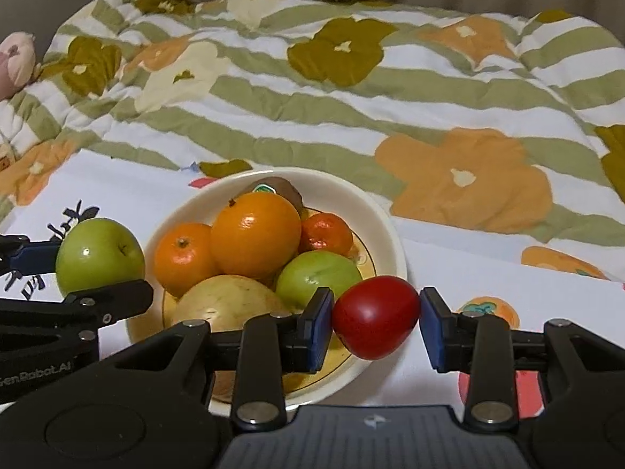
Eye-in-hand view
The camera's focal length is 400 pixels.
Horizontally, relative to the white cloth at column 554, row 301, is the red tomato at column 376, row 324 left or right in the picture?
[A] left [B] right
A
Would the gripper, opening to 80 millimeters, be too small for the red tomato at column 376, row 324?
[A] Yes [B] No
B
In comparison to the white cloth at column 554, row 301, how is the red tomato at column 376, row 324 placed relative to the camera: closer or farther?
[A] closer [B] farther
A
